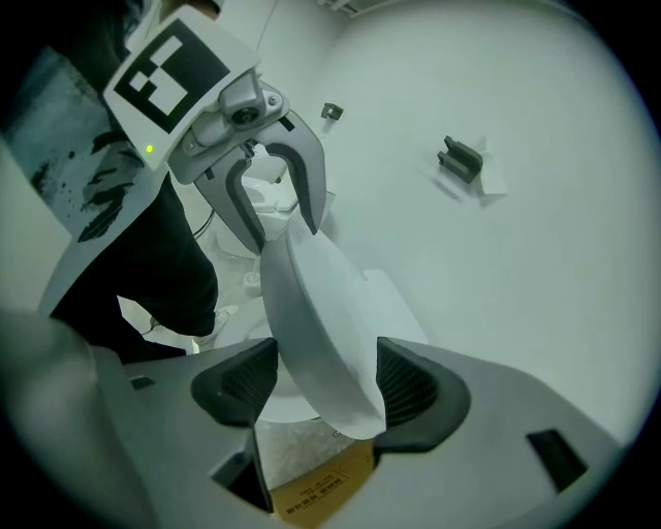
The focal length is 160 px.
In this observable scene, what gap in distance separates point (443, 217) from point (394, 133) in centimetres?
55.4

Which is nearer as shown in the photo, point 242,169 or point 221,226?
point 242,169

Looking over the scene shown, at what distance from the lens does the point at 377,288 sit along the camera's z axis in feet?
2.009

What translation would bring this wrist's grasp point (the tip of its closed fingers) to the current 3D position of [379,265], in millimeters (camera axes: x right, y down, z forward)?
(284, -38, 719)

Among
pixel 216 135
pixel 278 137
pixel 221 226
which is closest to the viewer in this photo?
pixel 216 135

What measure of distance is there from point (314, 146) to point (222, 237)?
3.220ft

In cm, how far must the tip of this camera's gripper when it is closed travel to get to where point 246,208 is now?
12.1

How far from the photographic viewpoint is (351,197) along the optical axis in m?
0.965

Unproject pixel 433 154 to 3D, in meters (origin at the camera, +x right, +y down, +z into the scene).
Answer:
(0.478, -0.492, 0.551)

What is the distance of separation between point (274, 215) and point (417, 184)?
0.731 m

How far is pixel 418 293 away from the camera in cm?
65.4

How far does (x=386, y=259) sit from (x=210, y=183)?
798 millimetres

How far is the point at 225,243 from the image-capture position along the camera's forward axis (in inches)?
34.76

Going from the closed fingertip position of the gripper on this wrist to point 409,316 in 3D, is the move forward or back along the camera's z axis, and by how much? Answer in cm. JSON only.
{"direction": "forward", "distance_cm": 48.1}

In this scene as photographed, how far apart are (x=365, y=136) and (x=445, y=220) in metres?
0.744

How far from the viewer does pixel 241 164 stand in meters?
0.102

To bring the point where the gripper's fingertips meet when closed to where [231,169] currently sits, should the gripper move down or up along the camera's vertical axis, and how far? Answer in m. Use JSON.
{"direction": "up", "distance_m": 0.125}

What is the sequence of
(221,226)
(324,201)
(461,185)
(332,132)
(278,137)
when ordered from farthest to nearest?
(332,132)
(221,226)
(461,185)
(324,201)
(278,137)

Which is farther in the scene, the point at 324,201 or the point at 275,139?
the point at 324,201

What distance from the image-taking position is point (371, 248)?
865 millimetres

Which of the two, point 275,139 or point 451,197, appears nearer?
point 275,139

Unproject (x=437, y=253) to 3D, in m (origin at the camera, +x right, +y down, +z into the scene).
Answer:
(0.463, -0.037, 0.587)

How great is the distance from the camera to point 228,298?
2.500 ft

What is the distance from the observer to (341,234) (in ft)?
3.455

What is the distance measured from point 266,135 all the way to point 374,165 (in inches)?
35.82

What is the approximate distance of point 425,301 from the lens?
63.0 centimetres

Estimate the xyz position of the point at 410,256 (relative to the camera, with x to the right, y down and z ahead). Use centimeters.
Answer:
(38.5, -2.6, 68.4)
